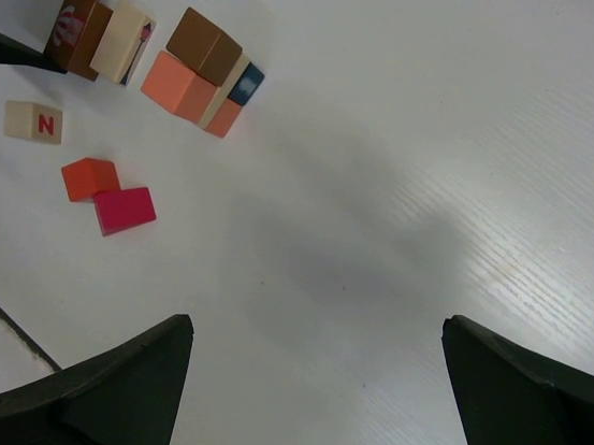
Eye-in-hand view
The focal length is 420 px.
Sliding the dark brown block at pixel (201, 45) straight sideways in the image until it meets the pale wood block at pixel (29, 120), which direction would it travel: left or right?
Left.
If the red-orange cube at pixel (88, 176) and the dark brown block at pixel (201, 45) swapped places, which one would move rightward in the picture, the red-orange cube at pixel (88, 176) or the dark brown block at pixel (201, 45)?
The red-orange cube.
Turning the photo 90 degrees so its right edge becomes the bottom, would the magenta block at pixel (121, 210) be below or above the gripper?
Above.
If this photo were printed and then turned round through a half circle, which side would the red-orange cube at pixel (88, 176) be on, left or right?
Right.
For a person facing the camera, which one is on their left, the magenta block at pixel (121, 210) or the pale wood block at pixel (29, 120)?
The magenta block.
